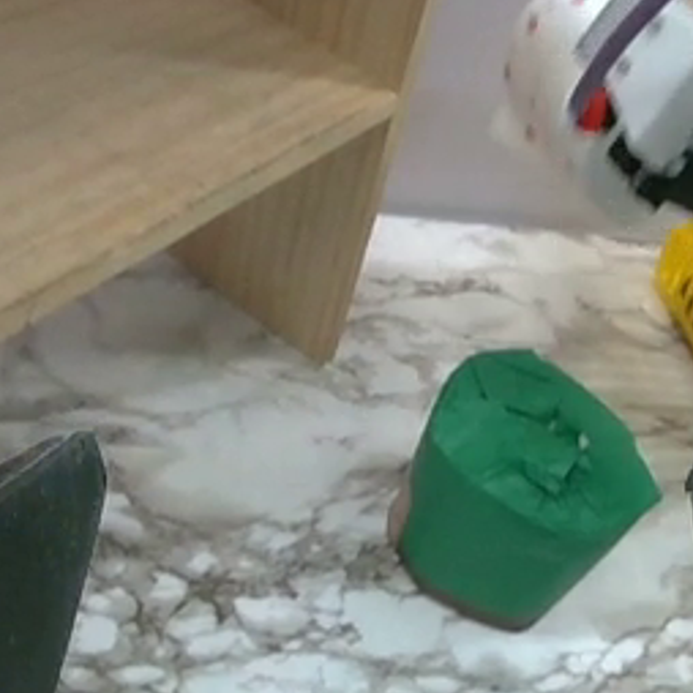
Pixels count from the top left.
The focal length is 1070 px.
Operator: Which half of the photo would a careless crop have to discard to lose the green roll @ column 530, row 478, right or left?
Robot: right
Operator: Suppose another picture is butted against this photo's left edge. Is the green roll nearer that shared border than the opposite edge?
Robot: no
